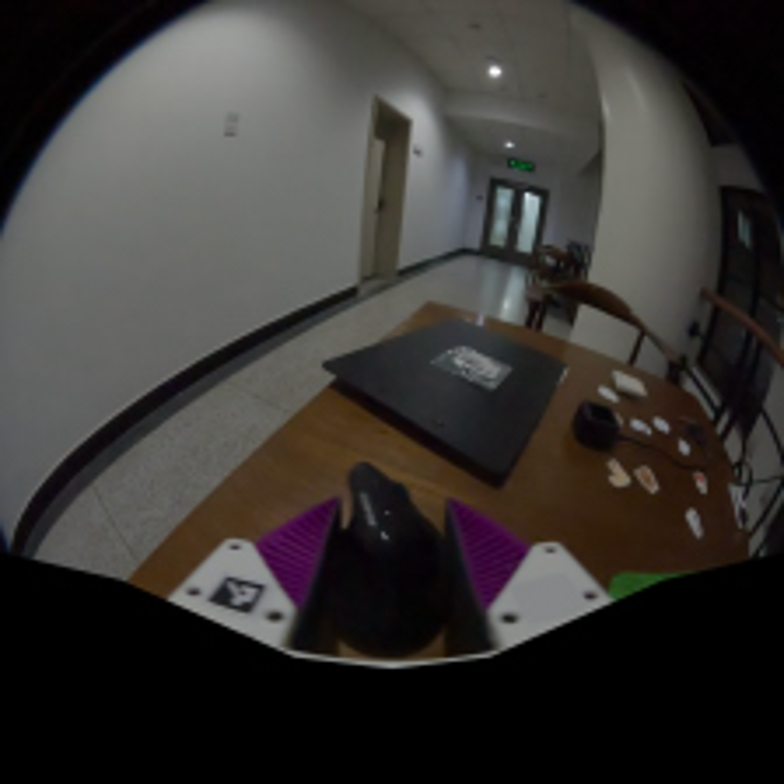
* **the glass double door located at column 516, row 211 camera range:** 516.5 cm
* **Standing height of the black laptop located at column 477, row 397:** 1.9 cm
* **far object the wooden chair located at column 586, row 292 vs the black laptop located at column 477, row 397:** the wooden chair
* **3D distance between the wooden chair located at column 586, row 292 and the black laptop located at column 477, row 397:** 105.2 cm
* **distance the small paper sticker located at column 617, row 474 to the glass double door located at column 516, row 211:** 662.3 cm
